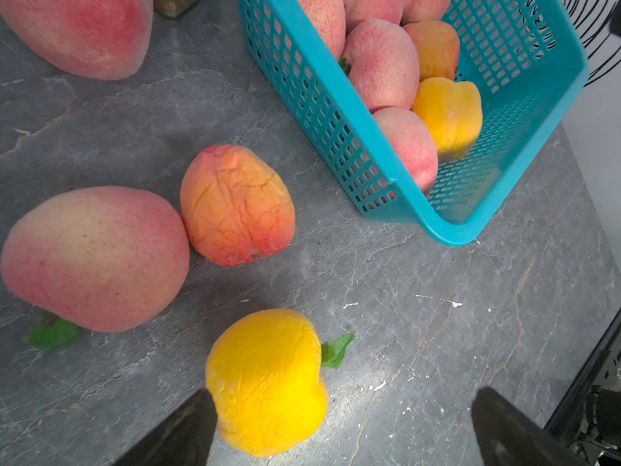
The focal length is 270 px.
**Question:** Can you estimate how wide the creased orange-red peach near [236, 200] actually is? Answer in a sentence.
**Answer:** The width across the creased orange-red peach near [236, 200] works out to 6.2 centimeters.

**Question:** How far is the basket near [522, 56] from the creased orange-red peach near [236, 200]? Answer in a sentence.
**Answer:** The basket near [522, 56] and the creased orange-red peach near [236, 200] sit about 40.1 centimeters from each other.

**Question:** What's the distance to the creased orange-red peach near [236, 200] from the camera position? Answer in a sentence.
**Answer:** From the look of it, the creased orange-red peach near [236, 200] is 15.6 centimeters from the camera.

